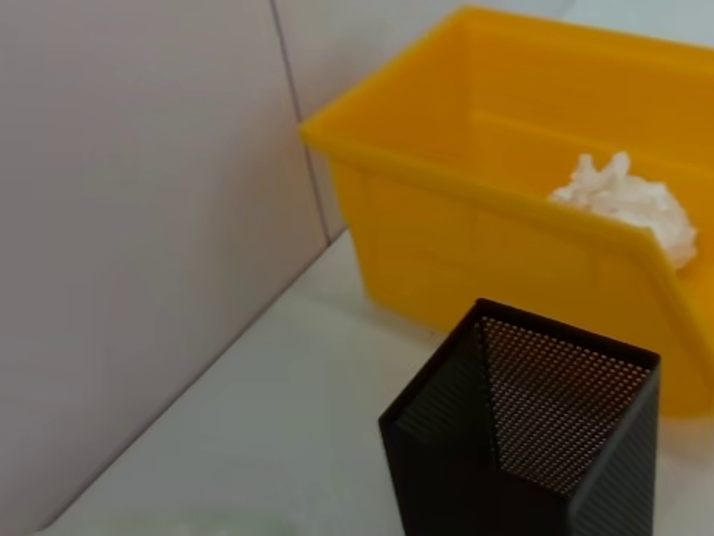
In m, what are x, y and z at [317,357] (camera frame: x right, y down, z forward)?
(-0.021, 0.048, 0.506)

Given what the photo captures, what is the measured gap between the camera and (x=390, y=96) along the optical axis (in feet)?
1.61

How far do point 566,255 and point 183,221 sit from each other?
0.629 ft

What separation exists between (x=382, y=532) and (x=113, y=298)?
166 millimetres

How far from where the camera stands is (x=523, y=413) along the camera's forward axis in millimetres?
381

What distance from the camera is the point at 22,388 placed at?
0.41 metres

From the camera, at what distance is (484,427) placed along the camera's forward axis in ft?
1.27

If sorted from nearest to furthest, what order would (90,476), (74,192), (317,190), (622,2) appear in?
1. (74,192)
2. (90,476)
3. (317,190)
4. (622,2)

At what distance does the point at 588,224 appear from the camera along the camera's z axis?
0.37m

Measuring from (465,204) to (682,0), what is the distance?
1.439 ft

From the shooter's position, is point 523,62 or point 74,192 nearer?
point 74,192

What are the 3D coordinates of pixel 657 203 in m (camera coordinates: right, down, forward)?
(0.147, -0.032, 0.463)

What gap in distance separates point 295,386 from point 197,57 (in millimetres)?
172

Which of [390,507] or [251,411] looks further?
[251,411]

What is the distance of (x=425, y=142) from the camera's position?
52.3cm

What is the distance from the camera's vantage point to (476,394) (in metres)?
0.38

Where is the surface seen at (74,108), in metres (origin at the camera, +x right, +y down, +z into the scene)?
(-0.118, -0.066, 0.401)

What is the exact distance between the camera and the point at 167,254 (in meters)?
0.47

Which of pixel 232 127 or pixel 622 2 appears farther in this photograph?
pixel 622 2

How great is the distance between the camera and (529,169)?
543 mm

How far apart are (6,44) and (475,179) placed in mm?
192

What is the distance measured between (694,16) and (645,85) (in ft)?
0.99

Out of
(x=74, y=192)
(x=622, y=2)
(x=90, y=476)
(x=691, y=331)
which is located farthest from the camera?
(x=622, y=2)
